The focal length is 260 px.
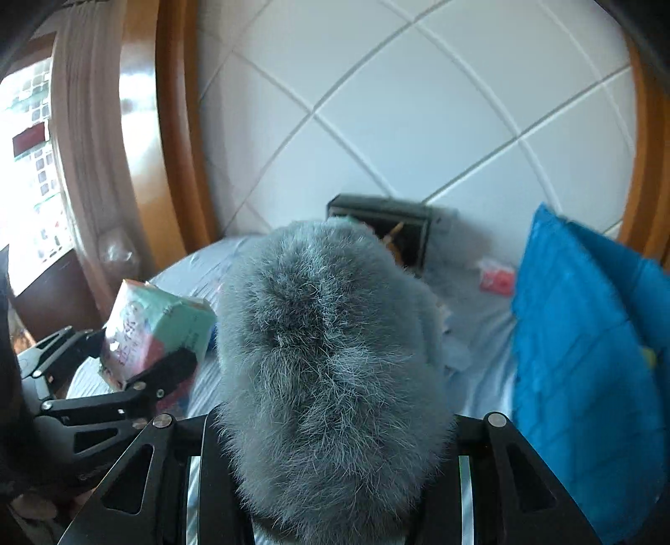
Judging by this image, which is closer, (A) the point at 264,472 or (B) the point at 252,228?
(A) the point at 264,472

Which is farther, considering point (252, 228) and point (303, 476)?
point (252, 228)

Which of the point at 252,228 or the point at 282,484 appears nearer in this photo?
the point at 282,484

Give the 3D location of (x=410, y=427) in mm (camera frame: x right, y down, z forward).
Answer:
(21, 39, 59)

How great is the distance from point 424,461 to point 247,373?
2.25 inches

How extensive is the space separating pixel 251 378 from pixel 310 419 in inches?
0.79

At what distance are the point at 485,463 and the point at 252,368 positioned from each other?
8.3 cm

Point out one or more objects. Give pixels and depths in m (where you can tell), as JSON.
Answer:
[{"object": "blue pillow", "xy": [586, 356]}, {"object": "small red packet", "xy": [496, 278]}, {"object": "grey fluffy slipper", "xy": [326, 356], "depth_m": 0.069}]

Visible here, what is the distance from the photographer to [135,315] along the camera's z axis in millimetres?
137

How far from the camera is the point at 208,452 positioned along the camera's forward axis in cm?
6.1

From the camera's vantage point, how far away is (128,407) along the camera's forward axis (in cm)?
9.7

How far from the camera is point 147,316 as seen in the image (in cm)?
13.6

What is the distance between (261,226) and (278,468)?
0.768m

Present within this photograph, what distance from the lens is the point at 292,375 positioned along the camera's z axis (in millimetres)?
66

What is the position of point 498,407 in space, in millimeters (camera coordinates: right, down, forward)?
(253, 187, 295)

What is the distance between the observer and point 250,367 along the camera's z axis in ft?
0.225

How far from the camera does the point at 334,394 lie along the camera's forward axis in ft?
0.208

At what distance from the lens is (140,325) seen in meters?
0.135
